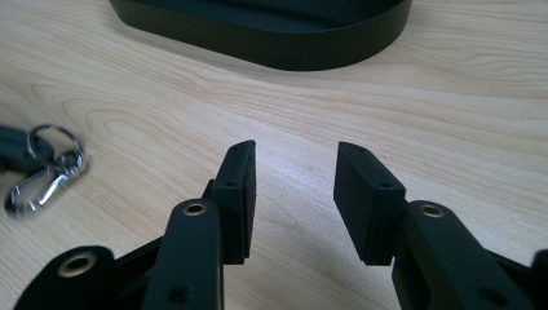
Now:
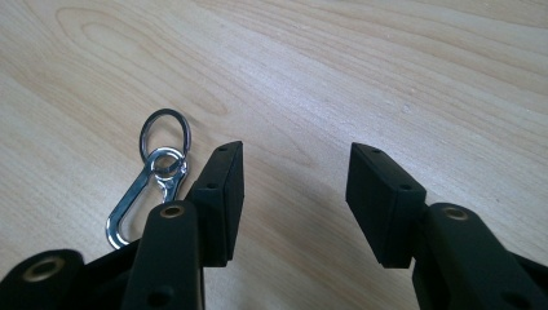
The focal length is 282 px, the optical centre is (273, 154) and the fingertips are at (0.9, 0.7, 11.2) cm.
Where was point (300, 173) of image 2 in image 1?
[288, 236]
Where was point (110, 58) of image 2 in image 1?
[124, 146]
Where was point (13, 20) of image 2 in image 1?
[51, 122]
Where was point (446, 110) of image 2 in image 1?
[420, 169]
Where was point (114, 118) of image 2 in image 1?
[121, 195]
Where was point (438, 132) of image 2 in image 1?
[416, 189]
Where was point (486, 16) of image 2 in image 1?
[441, 90]
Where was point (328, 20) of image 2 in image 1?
[308, 103]
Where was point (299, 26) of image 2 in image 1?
[283, 110]
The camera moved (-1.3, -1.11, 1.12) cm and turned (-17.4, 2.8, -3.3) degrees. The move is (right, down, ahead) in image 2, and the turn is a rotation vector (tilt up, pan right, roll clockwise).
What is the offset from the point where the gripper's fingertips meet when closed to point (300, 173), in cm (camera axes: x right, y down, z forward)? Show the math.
Match in image 1: (288, 236)
Lens distortion: small
Without the rotation = (288, 236) rotated by (17.4, -2.8, 3.3) degrees = (272, 148)
Shift in x = 272 - 300 = -28 px
Pixels from centre = 272 - 273 = -1 px
Depth = (focal length * move right - pixels from centre * move ahead) / shift = (282 * (-1.3) - (-1) * 1.12) / (-28) = (-366.6 - (-1.12)) / (-28) = -365.48 / (-28) = 13.1 cm
Right of the camera = (x - centre x) * depth / focal length = (300 - 273) * 13.1 / 282 = 1.3 cm
Down from the camera = (y - centre y) * depth / focal length = (173 - 154) * 13.1 / 282 = 0.9 cm
Offset = (right, down, depth) - fingertips = (1.3, 0.9, 13.1) - (0.9, 0.7, 11.2) = (0.4, 0.2, 1.9) cm
Between the fingers? no
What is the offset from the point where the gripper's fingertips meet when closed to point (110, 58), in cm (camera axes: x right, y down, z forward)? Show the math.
Match in image 1: (124, 146)
Lens distortion: small
Without the rotation = (124, 146) rotated by (17.4, -2.8, 3.3) degrees = (99, 45)
Shift in y = 45 - 58 = -13 px
Pixels from centre = 45 - 154 = -109 px
Depth = (focal length * move down - pixels from centre * move ahead) / shift = (282 * (-1.11) - (-109) * 1.12) / (-13) = (-313.02 - (-122.08)) / (-13) = -190.94 / (-13) = 14.7 cm
Right of the camera = (x - centre x) * depth / focal length = (110 - 273) * 14.7 / 282 = -8.5 cm
Down from the camera = (y - centre y) * depth / focal length = (58 - 154) * 14.7 / 282 = -5.0 cm
Offset = (right, down, depth) - fingertips = (-8.5, -5.0, 14.7) - (0.9, 0.7, 11.2) = (-9.4, -5.7, 3.5) cm
Between the fingers? no
